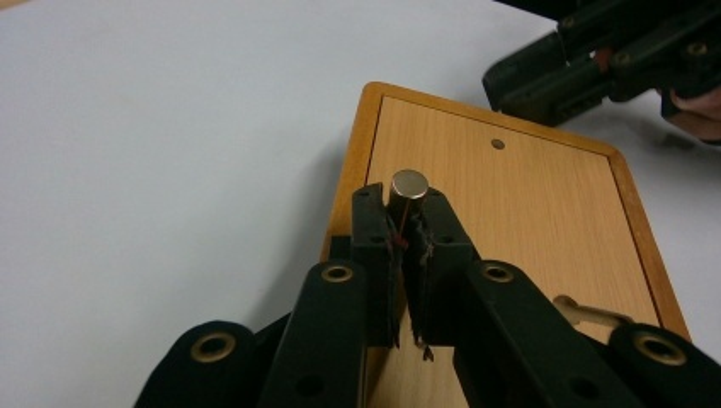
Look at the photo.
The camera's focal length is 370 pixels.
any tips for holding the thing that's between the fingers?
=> grip its sides firmly, keep it upright
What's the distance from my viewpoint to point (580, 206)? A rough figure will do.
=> approximately 134 mm
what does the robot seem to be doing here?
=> putting a metal peg into a wooden board
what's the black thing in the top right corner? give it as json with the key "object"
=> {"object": "another robot gripper"}
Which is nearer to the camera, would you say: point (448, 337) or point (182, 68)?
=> point (448, 337)
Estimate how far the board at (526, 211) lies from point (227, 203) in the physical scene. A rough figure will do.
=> approximately 123 mm
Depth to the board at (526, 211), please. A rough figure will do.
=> approximately 127 mm
